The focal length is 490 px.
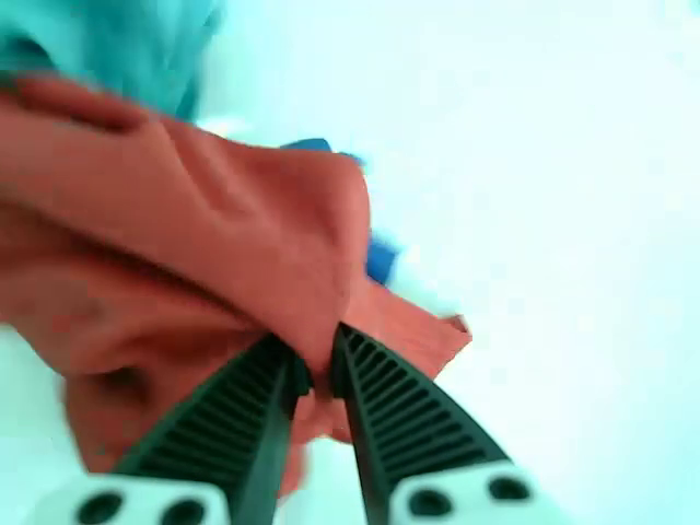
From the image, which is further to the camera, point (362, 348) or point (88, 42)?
point (88, 42)

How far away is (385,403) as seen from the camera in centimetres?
9.9

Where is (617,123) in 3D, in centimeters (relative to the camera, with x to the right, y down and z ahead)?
(12.7, -6.6, 23.6)

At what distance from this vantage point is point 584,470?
272 mm

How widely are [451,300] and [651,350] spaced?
4.22 inches

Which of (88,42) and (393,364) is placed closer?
(393,364)

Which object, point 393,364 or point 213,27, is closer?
point 393,364

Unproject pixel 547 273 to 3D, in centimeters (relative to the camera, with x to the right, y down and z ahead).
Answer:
(10.1, 0.6, 25.3)

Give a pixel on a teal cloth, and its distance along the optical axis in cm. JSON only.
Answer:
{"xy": [109, 49], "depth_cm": 19.6}

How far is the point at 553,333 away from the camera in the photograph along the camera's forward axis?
10.18 inches

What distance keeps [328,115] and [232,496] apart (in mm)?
196

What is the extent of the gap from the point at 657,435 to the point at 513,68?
0.208m

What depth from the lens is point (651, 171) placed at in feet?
0.788

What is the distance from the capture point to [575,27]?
0.228m

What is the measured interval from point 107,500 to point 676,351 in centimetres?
27.7

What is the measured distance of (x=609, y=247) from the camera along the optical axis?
0.249 meters

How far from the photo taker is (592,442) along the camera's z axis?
0.883 feet

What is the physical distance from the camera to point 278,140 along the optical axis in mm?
244
